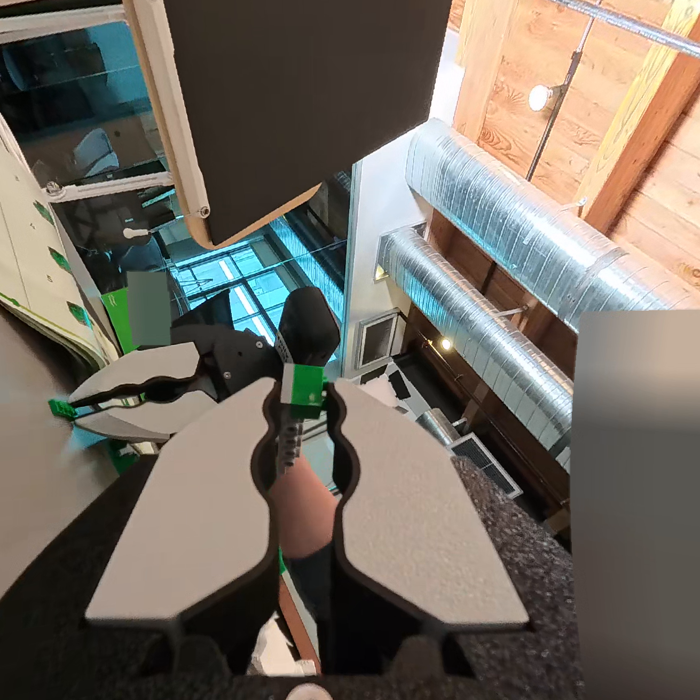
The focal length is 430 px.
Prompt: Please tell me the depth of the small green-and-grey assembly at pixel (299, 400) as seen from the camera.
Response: The depth of the small green-and-grey assembly at pixel (299, 400) is 5.2 inches.

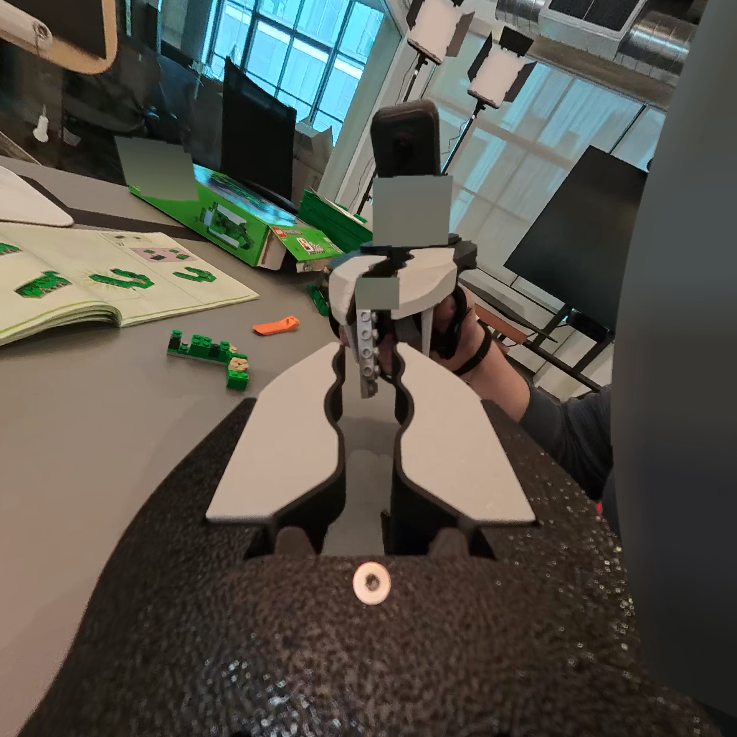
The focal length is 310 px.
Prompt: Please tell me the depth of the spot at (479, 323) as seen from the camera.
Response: The depth of the spot at (479, 323) is 10.5 inches.

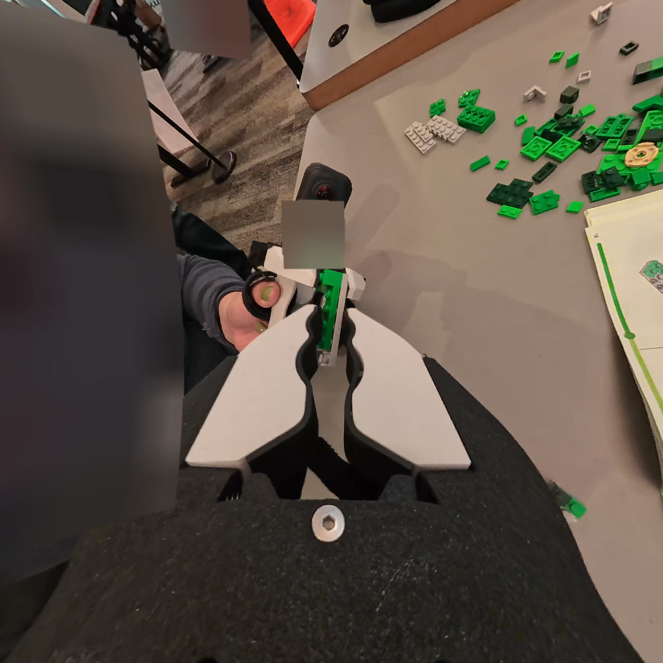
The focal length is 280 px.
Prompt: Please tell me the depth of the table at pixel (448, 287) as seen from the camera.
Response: The depth of the table at pixel (448, 287) is 10.1 inches.

